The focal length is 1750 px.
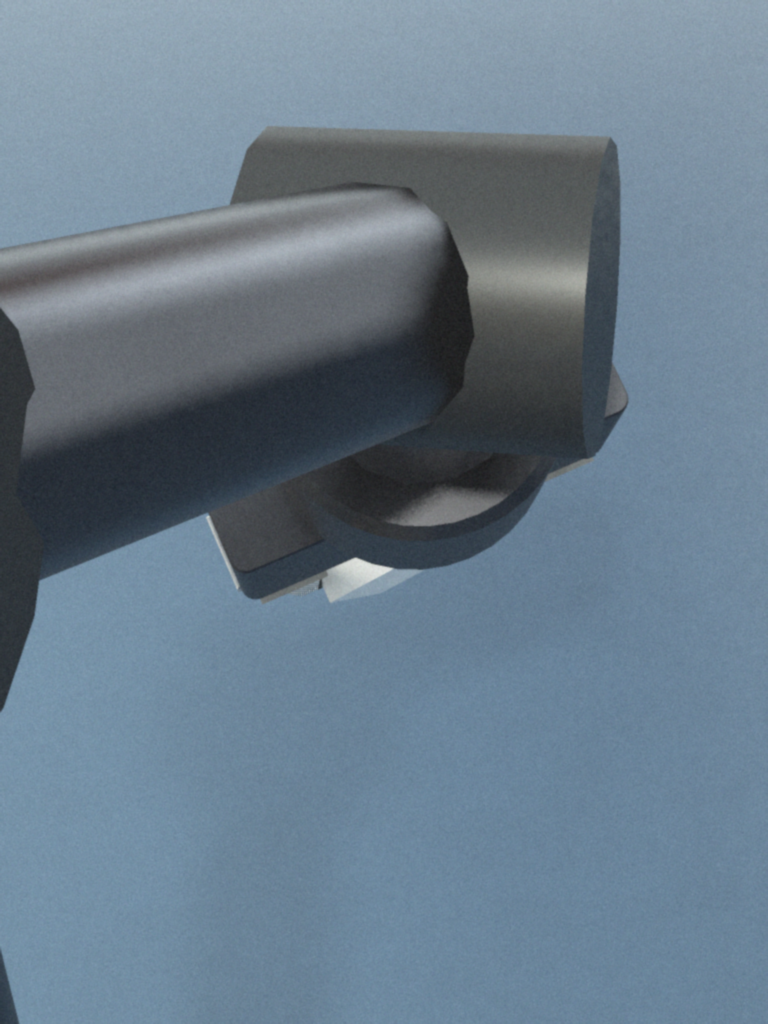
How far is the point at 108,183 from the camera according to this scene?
181.8 cm

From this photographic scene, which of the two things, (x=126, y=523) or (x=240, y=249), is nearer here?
(x=126, y=523)

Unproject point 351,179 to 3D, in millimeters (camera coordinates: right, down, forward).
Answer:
(-6, -60, 318)

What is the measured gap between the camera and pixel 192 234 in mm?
266

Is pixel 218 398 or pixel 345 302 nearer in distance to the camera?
pixel 218 398

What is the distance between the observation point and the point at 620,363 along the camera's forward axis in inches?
54.67

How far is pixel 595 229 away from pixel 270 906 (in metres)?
0.611

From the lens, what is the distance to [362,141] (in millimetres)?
327

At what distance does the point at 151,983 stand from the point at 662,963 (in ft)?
0.786

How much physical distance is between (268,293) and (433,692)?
2.497ft

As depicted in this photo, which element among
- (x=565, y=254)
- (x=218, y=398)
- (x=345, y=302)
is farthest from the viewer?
(x=565, y=254)

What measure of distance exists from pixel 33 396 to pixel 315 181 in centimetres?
11.0

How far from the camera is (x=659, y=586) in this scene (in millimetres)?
1102

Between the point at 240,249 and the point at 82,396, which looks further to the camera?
the point at 240,249

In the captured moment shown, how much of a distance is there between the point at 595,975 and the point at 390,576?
0.299 meters

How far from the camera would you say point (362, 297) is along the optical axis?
0.283m

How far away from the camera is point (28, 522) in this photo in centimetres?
22.6

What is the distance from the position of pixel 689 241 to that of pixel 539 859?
86.5 cm

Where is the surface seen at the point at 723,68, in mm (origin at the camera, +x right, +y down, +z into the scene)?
(406, -530, 2092)

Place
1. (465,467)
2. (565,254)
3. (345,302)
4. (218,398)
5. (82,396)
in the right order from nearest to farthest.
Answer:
(82,396)
(218,398)
(345,302)
(565,254)
(465,467)

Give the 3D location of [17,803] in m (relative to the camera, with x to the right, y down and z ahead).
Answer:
(-0.197, 0.157, 0.940)

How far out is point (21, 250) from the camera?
248mm

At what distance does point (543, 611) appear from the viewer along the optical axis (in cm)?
108.2
